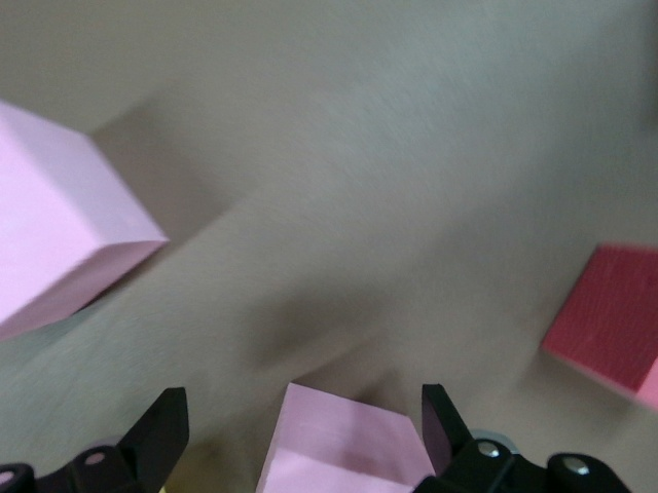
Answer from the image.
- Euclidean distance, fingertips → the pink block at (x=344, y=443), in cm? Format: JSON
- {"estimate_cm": 2.5}
